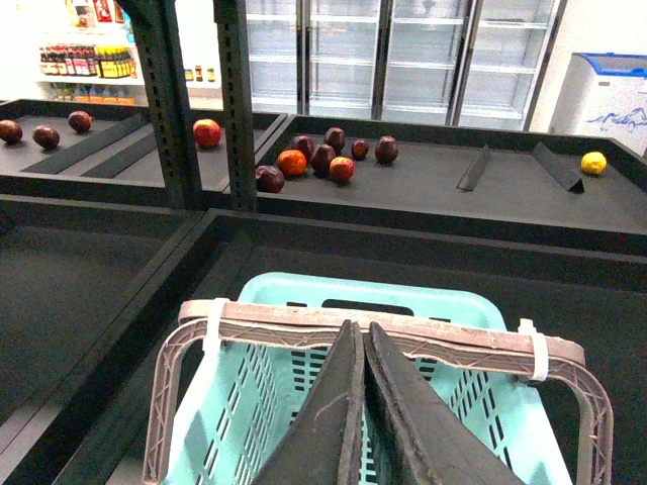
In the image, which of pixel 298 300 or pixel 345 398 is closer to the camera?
pixel 345 398

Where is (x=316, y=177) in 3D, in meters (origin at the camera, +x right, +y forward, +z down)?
(-0.018, 1.264, -0.219)

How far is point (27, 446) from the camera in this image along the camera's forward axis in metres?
0.423

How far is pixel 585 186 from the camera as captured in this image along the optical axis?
124.7 centimetres

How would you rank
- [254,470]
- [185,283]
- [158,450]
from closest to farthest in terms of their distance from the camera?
[158,450]
[254,470]
[185,283]

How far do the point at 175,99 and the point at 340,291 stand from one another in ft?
1.871

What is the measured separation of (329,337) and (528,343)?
12.0 centimetres

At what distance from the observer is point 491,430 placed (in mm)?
371

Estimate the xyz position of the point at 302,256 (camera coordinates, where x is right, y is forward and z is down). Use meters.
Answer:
(-0.042, 0.866, 0.019)

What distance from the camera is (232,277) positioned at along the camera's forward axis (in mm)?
763

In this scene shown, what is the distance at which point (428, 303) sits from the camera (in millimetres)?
454

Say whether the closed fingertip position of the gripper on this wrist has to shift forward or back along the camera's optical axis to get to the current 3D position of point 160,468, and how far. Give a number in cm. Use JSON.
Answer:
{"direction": "forward", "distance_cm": 15.9}

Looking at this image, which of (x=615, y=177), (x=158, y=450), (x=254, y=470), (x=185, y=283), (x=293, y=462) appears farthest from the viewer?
(x=615, y=177)

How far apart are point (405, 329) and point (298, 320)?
0.219ft

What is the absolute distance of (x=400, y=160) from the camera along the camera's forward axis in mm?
1418

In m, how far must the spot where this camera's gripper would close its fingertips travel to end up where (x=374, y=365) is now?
0.020

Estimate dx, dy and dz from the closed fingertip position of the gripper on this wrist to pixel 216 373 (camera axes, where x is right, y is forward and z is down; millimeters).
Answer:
(-99, 241, 86)

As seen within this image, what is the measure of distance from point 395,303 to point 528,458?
0.645 ft

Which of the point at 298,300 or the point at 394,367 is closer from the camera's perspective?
the point at 394,367

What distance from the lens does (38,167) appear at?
3.925ft

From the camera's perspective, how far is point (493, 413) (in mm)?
374

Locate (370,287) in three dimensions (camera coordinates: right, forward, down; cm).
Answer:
(5.4, 46.1, 4.6)

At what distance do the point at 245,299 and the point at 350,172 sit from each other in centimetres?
83.2

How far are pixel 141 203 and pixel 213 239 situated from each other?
27.1 centimetres

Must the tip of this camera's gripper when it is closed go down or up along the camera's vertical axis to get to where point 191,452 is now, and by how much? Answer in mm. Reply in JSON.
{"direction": "down", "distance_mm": 134}

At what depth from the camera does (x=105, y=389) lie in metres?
0.533

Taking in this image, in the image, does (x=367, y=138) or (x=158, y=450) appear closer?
(x=158, y=450)
